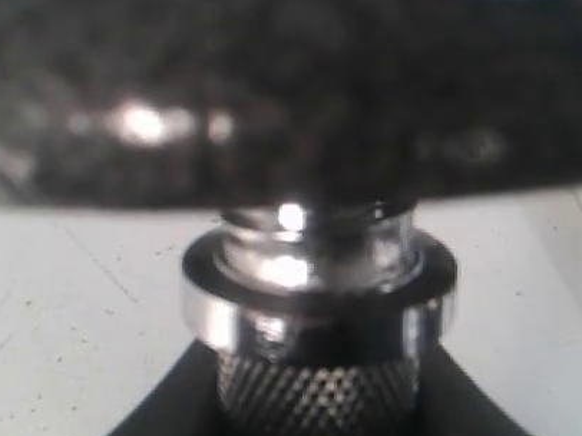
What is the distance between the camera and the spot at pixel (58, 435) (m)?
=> roughly 0.157 meters
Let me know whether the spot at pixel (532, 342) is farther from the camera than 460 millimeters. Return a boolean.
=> false
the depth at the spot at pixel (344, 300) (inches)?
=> roughly 3.1 inches
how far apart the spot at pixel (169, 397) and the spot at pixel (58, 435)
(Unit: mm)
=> roughly 84 millimeters
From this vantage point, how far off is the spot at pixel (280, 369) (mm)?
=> roughly 81 millimeters
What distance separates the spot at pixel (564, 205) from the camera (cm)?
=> roughly 20.7 centimeters
